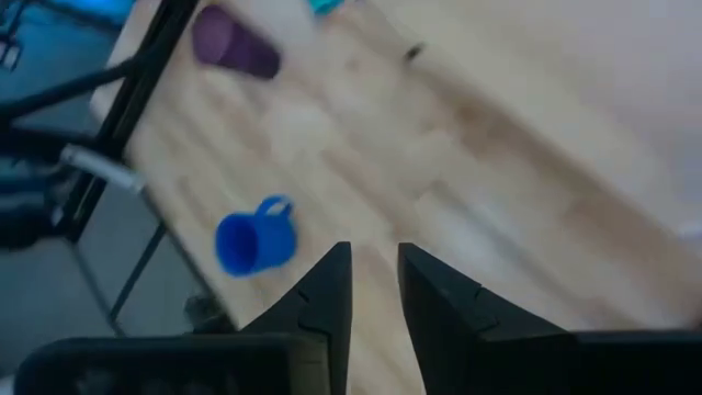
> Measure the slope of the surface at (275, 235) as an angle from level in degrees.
86
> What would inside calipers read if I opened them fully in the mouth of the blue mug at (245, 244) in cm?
7.9
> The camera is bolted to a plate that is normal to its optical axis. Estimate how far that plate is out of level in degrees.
28
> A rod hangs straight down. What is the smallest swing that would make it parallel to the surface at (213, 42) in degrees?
72
